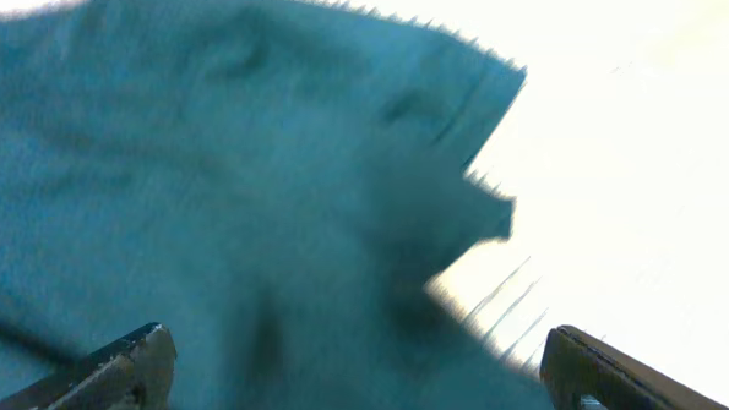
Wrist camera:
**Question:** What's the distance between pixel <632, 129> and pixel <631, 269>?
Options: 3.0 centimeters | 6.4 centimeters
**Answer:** 6.4 centimeters

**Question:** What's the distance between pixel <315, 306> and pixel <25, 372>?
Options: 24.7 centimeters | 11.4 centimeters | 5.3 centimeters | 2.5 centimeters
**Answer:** 11.4 centimeters

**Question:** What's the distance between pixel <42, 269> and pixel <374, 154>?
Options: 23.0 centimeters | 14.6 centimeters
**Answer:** 14.6 centimeters

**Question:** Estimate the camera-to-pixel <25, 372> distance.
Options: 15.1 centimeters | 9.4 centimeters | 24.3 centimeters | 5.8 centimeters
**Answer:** 15.1 centimeters

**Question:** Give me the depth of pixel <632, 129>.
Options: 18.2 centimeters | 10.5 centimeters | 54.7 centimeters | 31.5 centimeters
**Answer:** 18.2 centimeters

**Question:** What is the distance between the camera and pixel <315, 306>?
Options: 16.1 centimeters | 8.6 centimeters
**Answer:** 16.1 centimeters

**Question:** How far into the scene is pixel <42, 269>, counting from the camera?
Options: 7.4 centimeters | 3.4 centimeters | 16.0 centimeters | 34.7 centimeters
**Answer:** 16.0 centimeters

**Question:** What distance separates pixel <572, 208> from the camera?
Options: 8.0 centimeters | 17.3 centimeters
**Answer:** 17.3 centimeters

